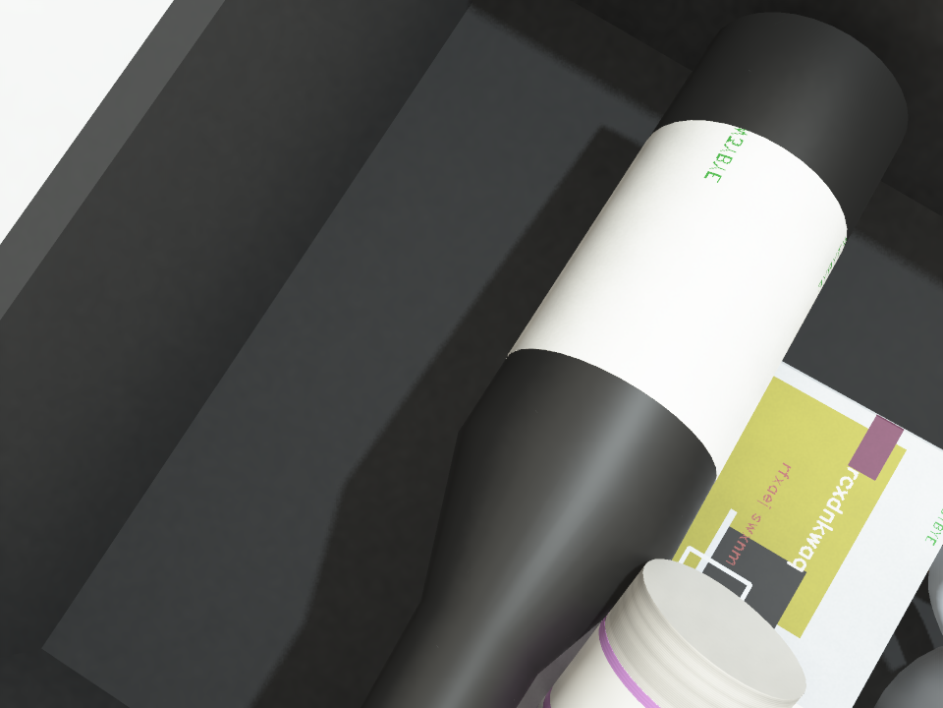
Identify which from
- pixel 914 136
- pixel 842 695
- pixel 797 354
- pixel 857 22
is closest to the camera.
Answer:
pixel 842 695

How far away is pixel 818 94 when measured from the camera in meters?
0.30

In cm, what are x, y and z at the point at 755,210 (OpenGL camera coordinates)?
(6.9, 3.5, -28.9)

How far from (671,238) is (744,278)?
20 millimetres

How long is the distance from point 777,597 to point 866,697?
8.9 centimetres

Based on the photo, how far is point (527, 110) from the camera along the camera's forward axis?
1.365ft

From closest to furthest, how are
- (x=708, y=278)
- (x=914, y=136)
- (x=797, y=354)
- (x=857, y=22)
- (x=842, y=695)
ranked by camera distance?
1. (x=708, y=278)
2. (x=842, y=695)
3. (x=857, y=22)
4. (x=914, y=136)
5. (x=797, y=354)

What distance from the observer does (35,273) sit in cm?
23.7

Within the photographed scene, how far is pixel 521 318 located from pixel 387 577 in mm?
97

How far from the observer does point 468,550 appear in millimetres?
268

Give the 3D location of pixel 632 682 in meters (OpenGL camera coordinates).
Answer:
(0.034, -0.069, -0.252)

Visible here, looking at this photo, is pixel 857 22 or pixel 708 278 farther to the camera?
pixel 857 22

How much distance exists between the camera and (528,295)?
15.95 inches

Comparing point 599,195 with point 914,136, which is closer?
point 914,136

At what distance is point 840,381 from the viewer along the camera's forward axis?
0.40m

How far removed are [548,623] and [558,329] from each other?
6.8 cm

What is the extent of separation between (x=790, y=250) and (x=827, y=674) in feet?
0.37

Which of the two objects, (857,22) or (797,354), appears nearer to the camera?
(857,22)

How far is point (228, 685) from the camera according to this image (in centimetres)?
38.4

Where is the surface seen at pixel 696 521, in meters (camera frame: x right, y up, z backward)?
(0.062, -0.046, -0.329)

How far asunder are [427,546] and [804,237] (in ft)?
0.54

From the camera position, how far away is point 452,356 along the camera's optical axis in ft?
1.32

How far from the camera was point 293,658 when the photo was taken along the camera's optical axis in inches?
15.18
